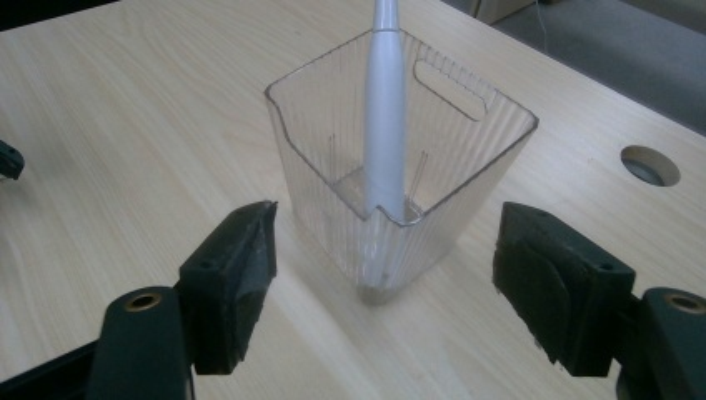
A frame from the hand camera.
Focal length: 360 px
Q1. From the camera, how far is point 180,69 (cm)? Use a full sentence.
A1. By my estimate, point 180,69 is 36.8cm from the camera.

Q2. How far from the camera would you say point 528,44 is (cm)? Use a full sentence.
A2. Point 528,44 is at a depth of 163.2cm.

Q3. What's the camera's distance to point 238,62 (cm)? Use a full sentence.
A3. The distance between the lens and point 238,62 is 38.0cm.

